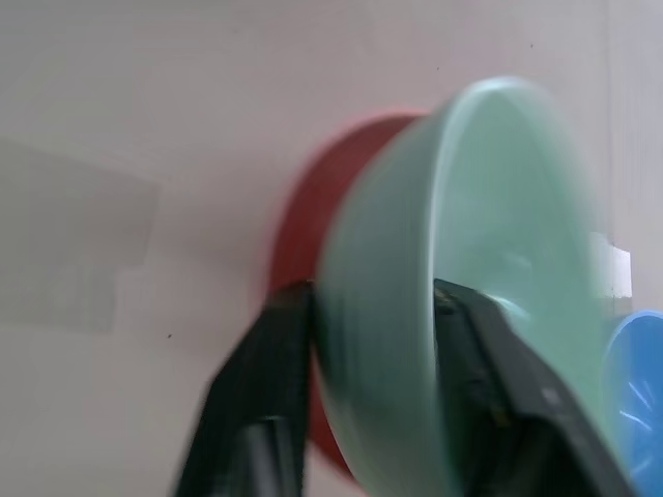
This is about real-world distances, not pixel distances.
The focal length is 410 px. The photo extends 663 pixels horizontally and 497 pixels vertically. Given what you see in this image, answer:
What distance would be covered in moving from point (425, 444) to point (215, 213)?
126 millimetres

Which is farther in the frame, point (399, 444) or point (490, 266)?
point (490, 266)

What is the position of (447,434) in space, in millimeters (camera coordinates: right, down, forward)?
(20, 31, 67)

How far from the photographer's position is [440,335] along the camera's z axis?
0.227 feet

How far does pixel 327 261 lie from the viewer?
0.298 ft

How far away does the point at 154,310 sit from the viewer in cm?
15.2

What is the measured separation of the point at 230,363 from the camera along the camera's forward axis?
0.066m

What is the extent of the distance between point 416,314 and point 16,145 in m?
0.146

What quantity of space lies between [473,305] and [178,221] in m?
0.124

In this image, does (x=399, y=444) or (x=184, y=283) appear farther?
(x=184, y=283)

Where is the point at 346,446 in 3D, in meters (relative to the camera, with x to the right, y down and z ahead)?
(0.005, 0.044, 0.090)

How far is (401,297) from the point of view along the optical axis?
0.230 feet

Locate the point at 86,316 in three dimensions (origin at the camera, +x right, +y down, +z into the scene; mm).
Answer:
(-83, 24, 142)

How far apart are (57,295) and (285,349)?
0.113 meters

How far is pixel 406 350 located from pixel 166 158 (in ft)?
0.430

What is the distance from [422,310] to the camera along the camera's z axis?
0.223 ft

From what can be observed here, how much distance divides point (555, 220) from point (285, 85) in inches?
5.13

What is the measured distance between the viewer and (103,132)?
0.496 feet

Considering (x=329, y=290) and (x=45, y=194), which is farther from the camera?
(x=45, y=194)

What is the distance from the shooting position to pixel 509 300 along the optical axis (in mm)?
161

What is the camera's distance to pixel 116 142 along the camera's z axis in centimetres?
15.3
